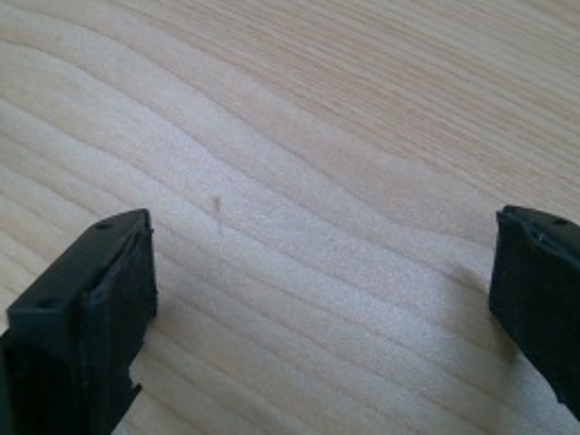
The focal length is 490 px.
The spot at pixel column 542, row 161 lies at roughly 4.9 inches from the camera.
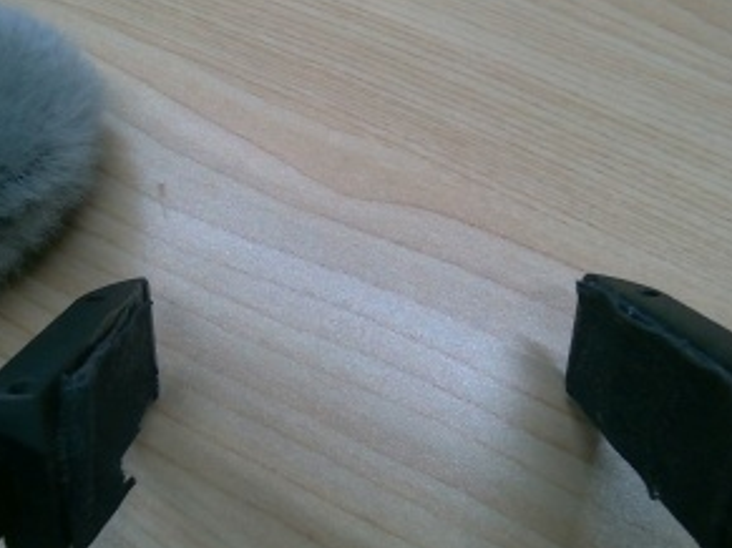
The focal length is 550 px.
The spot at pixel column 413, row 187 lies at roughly 5.0 inches from the camera.
